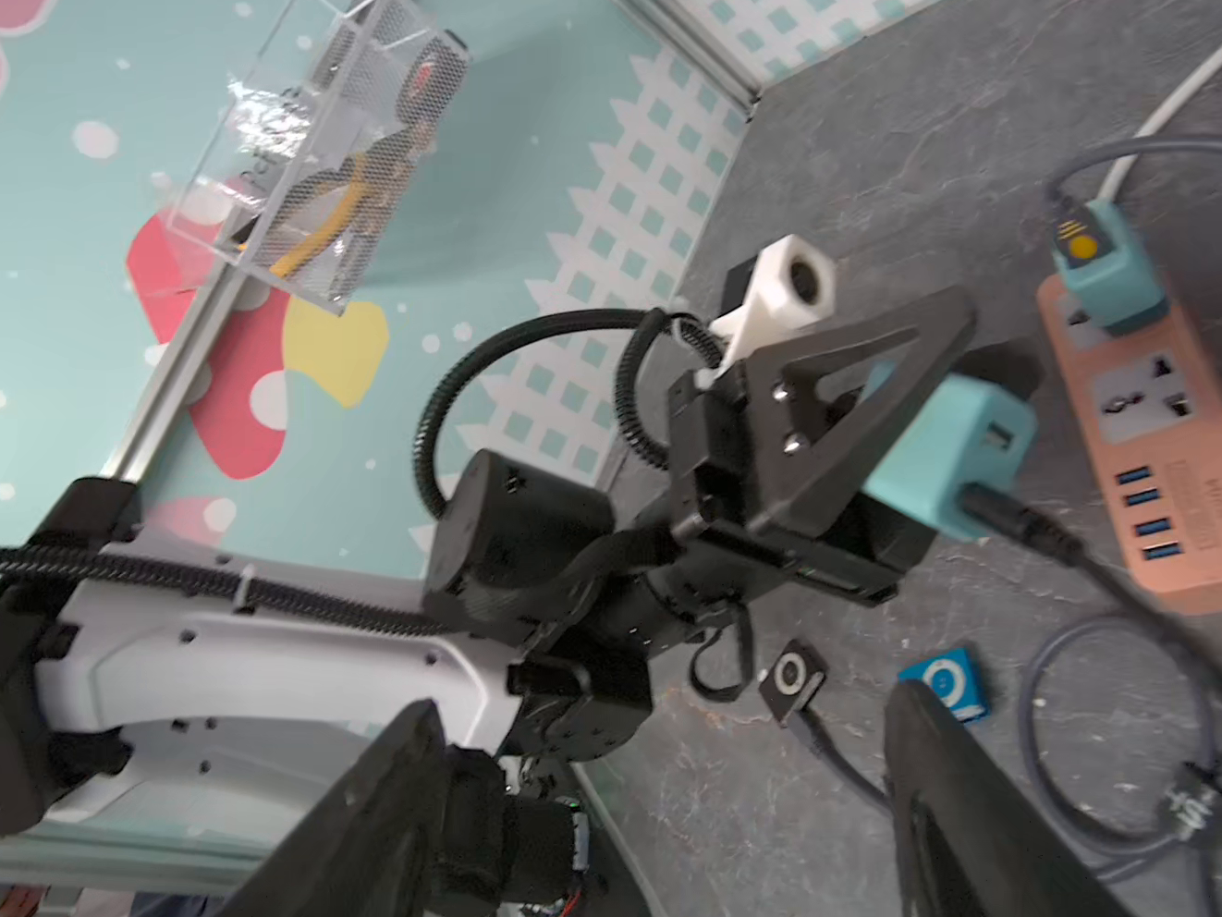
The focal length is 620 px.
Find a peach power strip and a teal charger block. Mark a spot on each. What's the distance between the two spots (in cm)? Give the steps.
Peach power strip: pixel (1207, 540), depth ≈ 23.3 cm
Teal charger block: pixel (967, 440), depth ≈ 16.8 cm
Offset in the image plane ≈ 13.0 cm
Depth offset = 23.3 − 16.8 = 6.5 cm
Straight-line distance = √(offset in the image plane² + depth offset²) = √(13.0² + 6.5²) = 14.5 cm
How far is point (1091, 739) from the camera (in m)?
0.262
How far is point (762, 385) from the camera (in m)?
0.220
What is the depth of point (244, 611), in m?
0.254
